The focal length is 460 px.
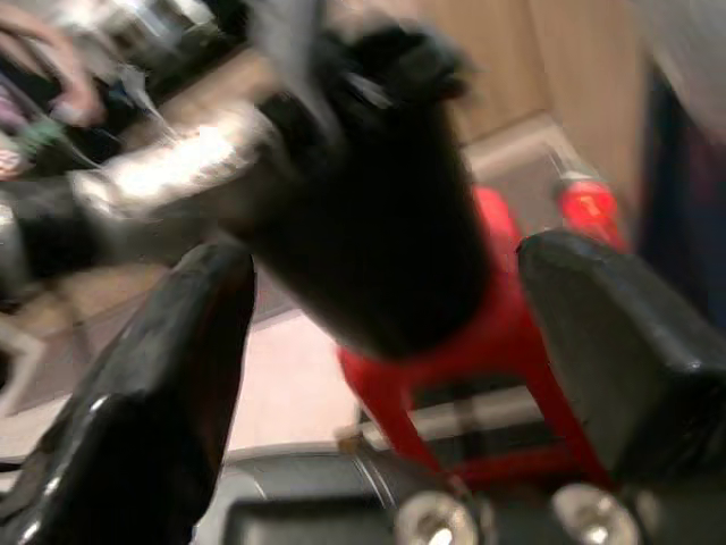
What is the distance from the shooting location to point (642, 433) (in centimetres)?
6.5

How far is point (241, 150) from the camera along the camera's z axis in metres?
0.27

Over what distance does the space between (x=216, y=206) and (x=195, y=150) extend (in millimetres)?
35

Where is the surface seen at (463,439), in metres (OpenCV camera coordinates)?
(0.193, 0.337, 0.894)

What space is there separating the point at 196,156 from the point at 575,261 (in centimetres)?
24.0

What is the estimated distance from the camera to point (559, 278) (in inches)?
3.33

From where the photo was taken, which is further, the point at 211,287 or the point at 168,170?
the point at 168,170

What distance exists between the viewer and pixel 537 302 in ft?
0.31

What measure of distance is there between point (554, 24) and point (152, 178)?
1039mm

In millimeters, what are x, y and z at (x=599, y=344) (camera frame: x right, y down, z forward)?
(37, 12, 73)

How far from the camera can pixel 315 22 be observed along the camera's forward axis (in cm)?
24.4

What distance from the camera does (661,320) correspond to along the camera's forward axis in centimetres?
6.3

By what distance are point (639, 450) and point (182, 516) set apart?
68 mm

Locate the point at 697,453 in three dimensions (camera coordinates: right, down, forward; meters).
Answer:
(0.045, 0.025, 0.062)

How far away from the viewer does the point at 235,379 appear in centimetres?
8.2

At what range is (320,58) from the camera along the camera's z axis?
25.3 cm

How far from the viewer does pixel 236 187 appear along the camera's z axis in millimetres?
280

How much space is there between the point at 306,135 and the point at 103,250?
0.14 m

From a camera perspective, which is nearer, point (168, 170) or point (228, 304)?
point (228, 304)

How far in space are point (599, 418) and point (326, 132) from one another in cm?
23.4

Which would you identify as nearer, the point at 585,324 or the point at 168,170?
the point at 585,324
